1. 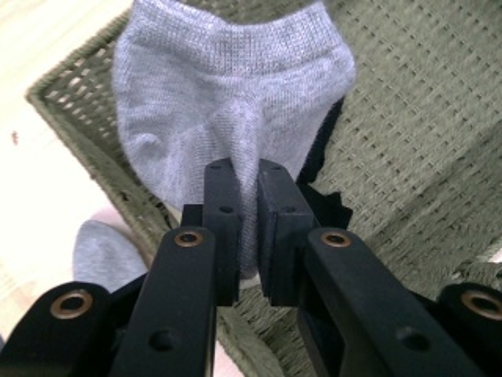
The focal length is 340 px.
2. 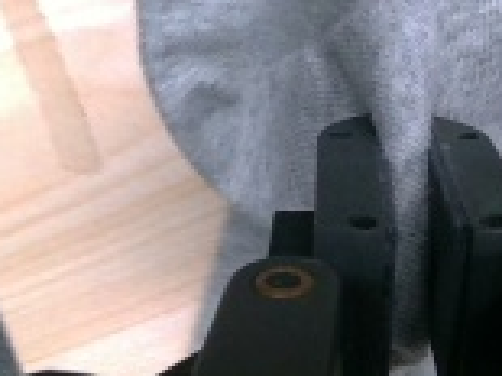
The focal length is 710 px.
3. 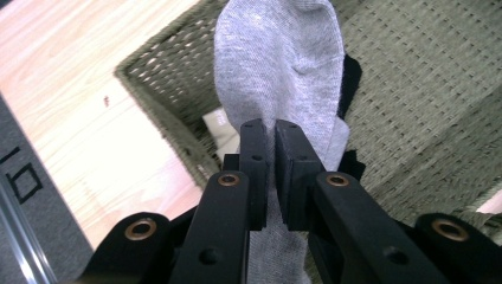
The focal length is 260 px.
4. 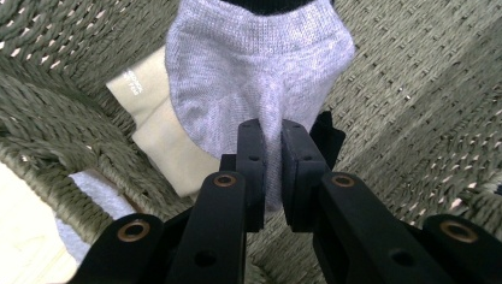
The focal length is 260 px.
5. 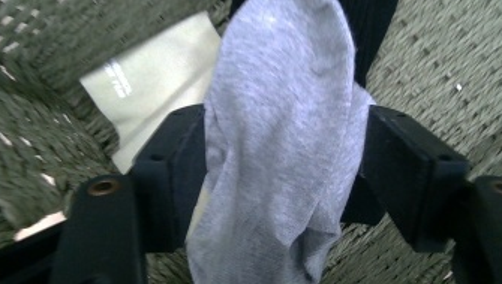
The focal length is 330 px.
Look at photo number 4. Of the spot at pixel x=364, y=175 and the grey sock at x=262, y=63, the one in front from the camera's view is the grey sock at x=262, y=63.
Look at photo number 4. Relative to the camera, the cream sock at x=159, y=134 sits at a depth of 18 cm.
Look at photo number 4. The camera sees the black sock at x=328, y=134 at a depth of 18 cm.
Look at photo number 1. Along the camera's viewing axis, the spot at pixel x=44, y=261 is 29 cm out.
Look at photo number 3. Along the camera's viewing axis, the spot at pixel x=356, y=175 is 25 cm out.
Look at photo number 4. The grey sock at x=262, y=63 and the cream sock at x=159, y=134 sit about 9 cm from each other.
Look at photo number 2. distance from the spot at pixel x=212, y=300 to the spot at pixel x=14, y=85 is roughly 7 cm
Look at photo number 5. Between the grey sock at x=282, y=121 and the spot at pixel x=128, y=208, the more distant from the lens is the grey sock at x=282, y=121.
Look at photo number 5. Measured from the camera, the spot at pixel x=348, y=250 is 20 cm away.
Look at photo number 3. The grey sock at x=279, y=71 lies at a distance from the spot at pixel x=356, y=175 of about 16 cm.
